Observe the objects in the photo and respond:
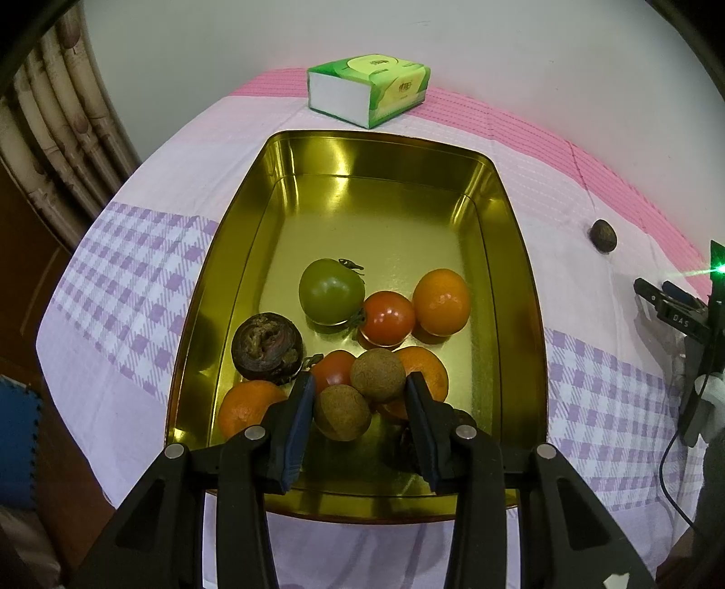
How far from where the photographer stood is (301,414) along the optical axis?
8.9 cm

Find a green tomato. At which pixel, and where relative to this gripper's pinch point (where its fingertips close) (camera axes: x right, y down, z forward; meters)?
(331, 291), offset (-0.015, -0.044, 0.014)

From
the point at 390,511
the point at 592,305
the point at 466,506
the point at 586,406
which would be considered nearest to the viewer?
the point at 466,506

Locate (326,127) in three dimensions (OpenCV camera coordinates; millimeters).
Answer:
(-39, -202, 263)

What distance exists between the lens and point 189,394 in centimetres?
11.4

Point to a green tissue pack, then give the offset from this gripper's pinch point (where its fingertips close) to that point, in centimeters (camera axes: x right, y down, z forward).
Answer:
(369,89), offset (0.9, -25.7, 8.8)

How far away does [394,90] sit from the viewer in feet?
0.789

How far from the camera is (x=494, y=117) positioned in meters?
0.317

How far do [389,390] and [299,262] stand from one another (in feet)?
0.369

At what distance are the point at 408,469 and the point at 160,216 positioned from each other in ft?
0.932

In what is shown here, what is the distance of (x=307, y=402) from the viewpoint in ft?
0.324

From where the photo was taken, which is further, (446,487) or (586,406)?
(586,406)

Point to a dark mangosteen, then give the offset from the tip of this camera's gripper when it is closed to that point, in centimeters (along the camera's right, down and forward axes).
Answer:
(266, 347), offset (-4.8, -1.5, 0.5)

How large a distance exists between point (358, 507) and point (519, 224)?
0.832ft

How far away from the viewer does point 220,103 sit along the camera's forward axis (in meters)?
0.305

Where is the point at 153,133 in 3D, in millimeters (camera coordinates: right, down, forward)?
(-653, -552, 563)

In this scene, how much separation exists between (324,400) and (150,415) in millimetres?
131

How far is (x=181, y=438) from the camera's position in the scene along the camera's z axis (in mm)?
101

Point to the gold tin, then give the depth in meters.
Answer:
(521, 290), 0.143 meters

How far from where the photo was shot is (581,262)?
0.207 m

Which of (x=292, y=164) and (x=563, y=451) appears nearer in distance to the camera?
(x=563, y=451)
